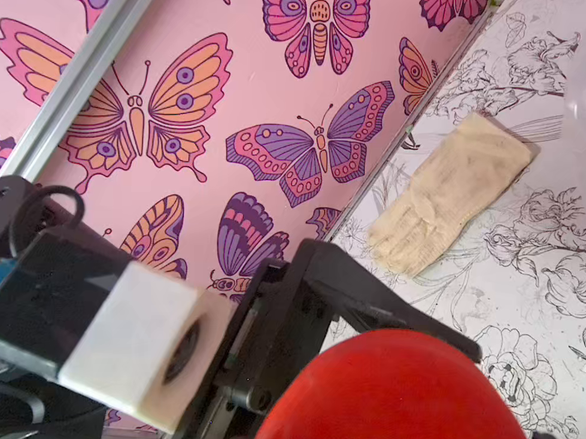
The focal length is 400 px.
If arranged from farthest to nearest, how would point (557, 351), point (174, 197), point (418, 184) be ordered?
point (174, 197) > point (418, 184) > point (557, 351)

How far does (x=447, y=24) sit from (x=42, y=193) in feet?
2.258

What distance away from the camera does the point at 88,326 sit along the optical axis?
0.107 meters

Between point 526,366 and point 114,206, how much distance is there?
571 mm

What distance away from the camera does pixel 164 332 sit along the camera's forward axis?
104 mm

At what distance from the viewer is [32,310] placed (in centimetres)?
11.0

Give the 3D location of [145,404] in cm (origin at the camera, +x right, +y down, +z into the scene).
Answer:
(-3.1, 3.9, 10.0)

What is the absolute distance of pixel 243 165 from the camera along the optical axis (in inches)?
26.48

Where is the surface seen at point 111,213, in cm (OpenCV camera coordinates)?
(-24.2, -0.6, 64.6)

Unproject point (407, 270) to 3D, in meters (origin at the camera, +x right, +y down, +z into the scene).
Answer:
(0.156, 0.064, 0.524)

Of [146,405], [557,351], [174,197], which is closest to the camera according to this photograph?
[146,405]

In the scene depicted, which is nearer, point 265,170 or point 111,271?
point 111,271

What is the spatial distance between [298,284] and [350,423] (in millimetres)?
99

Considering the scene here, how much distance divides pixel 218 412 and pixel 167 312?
3.08 inches

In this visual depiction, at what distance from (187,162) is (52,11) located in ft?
0.691

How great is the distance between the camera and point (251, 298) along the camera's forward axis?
0.604ft

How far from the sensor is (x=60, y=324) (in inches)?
4.23

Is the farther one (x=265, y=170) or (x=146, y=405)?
(x=265, y=170)

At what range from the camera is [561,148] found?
425 mm

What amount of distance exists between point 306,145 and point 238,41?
17.5cm

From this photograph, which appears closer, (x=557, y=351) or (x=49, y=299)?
(x=49, y=299)

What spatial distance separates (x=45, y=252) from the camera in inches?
4.58

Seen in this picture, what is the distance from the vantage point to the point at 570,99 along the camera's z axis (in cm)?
16.2
